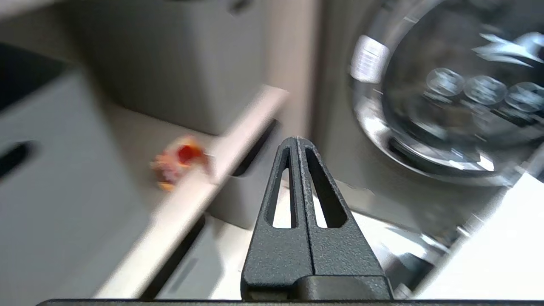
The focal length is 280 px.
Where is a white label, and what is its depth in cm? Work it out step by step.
Location: (371, 52)
Edge pixels: (362, 81), (374, 40)
Apparent size = √((374 - 362)² + (81 - 40)²) = 43 px
Actual size ≈ 9.2 cm
Depth = focal length × actual size / apparent size = 280 × 9.2 / 43 = 59.9 cm
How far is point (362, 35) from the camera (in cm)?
59.6
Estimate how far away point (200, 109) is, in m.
0.599
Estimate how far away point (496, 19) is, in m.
0.494
